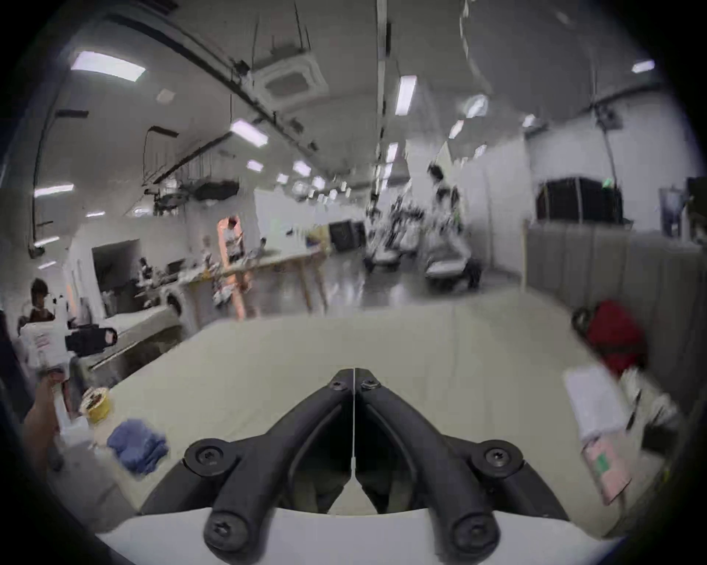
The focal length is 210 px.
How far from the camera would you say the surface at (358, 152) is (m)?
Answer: 7.64 m
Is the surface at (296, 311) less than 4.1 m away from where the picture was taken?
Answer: Yes
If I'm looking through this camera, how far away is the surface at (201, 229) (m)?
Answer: 6.36 m
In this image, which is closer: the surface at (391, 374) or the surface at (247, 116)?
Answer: The surface at (391, 374)
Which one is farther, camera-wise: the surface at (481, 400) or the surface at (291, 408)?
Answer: The surface at (291, 408)
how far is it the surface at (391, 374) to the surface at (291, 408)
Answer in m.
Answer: 0.30 m
